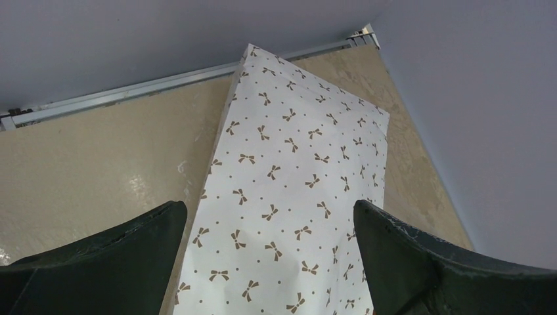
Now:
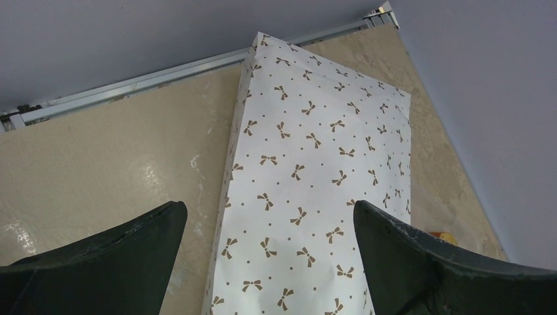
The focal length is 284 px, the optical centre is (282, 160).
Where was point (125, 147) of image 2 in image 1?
[113, 151]
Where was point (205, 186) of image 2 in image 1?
[190, 191]
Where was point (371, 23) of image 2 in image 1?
[354, 43]
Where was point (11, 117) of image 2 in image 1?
[2, 119]
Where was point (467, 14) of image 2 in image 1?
[440, 38]
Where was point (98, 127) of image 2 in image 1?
[89, 131]
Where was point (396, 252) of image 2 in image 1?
on the gripper
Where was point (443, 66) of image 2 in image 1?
[420, 84]
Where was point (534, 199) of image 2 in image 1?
[505, 209]
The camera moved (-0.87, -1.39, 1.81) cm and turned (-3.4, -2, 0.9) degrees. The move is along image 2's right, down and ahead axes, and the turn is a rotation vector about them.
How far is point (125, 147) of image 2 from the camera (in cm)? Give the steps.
Same point in image 1: (113, 151)
Lens distortion: small
Without the rotation = (113, 151) rotated by (3.4, 2, -0.9) degrees = (125, 137)
Shift in y = 137 - 147 = -10 px
Pixels from centre = 137 - 160 = -23 px
Depth = (focal length * move down - pixels from centre * move ahead) / shift = (284 * (-1.39) - (-23) * 1.81) / (-10) = (-394.76 - (-41.63)) / (-10) = -353.13 / (-10) = 35.3 cm
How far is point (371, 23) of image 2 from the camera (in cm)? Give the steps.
Same point in image 1: (354, 43)
Lens distortion: small
Without the rotation = (354, 43) rotated by (3.4, 2, -0.9) degrees = (365, 20)
Shift in x = 365 - 371 = -6 px, too small to triangulate
Depth: about 57.8 cm
